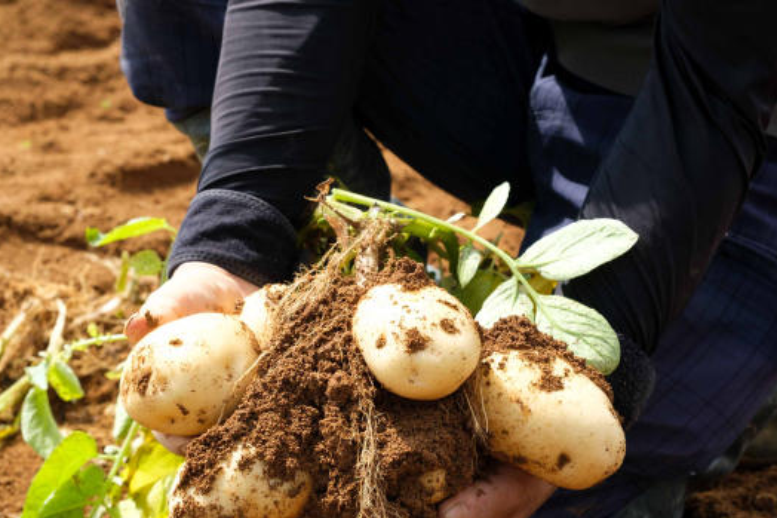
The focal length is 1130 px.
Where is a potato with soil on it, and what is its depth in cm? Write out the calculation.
Position in the image: (547, 408)
Opposite edges: (490, 330), (601, 480)
Size in the image = sqrt((601 - 490)**2 + (480 - 330)**2) = 187 px
True size ~ 10.5 cm
Distance from the camera = focal length * true size / size in the image = 1130 * 10.5 / 187 = 63.4 cm
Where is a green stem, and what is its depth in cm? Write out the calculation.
Position in the image: (457, 232)
Opposite edges: (332, 190), (558, 327)
Size in the image = sqrt((558 - 332)**2 + (327 - 190)**2) = 264 px
True size ~ 16.6 cm
Distance from the camera = focal length * true size / size in the image = 1130 * 16.6 / 264 = 71.1 cm
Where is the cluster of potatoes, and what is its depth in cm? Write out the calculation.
Position in the image: (402, 364)
Opposite edges: (122, 400), (607, 400)
Size in the image = 607 - 122 = 485 px
True size ~ 27.1 cm
Distance from the camera = focal length * true size / size in the image = 1130 * 27.1 / 485 = 63.1 cm
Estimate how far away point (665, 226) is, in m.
0.689
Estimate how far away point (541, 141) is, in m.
0.868
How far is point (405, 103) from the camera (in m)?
0.929
